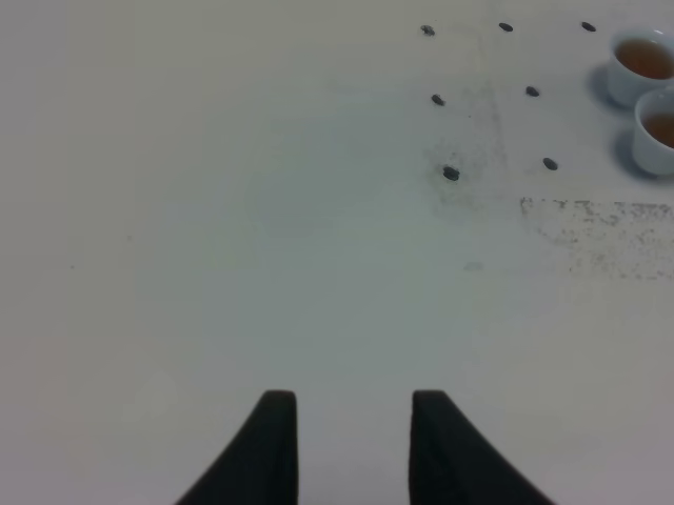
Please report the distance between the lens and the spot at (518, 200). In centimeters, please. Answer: 43.2
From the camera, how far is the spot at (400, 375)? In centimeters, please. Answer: 35.9
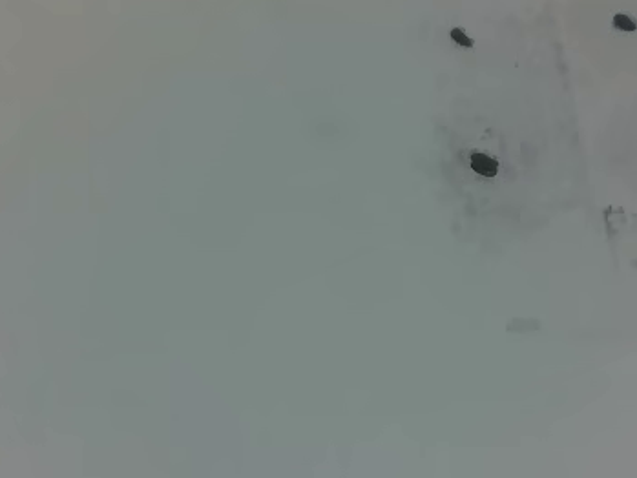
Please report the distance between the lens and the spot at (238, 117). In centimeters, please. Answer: 44.7
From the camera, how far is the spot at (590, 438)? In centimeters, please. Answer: 37.8
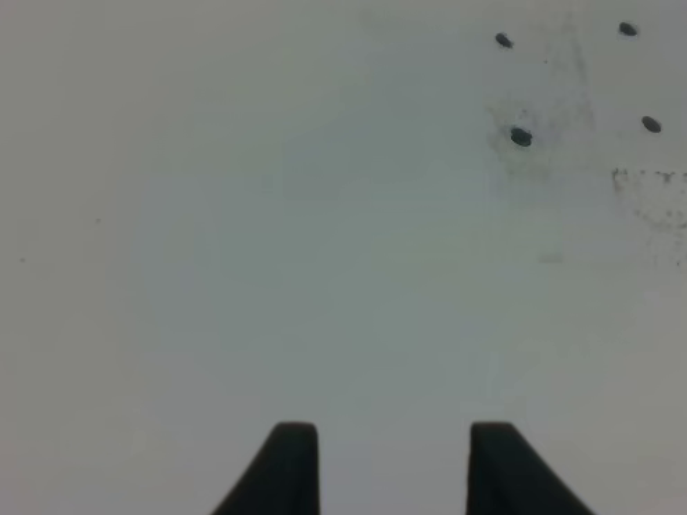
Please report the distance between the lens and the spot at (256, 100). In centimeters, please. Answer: 44.1
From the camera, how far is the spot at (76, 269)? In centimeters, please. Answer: 38.4
